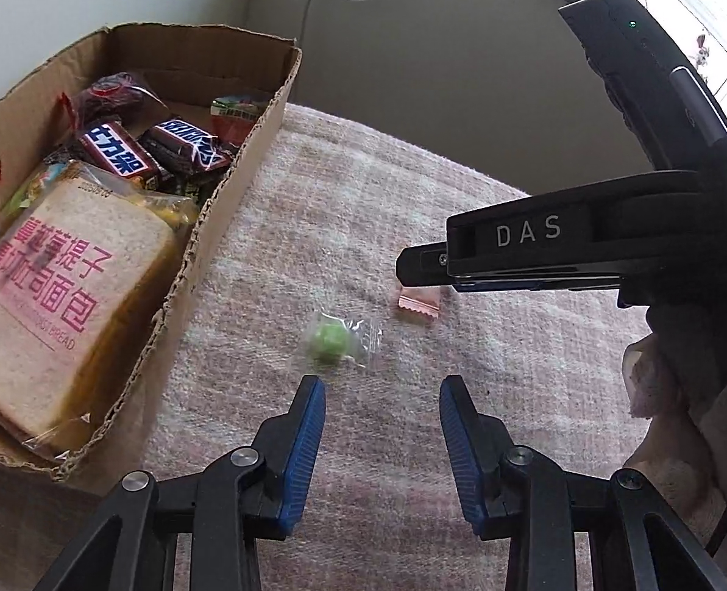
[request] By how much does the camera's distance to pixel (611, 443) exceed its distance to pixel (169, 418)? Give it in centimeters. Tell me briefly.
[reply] Roughly 5.1 cm.
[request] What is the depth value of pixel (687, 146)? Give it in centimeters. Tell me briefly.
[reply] It's roughly 6.6 cm from the lens.
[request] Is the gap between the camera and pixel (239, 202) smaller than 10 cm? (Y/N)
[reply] N.
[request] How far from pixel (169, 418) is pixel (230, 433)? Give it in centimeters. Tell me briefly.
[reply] About 2.7 cm, straight-line.
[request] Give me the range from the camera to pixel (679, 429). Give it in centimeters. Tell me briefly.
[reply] 8.0 cm or so.
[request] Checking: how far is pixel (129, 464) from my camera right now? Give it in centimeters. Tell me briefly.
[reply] Roughly 9.6 cm from the viewpoint.
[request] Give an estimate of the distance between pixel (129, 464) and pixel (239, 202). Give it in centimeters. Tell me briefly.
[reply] Best guess: 14.4 cm.
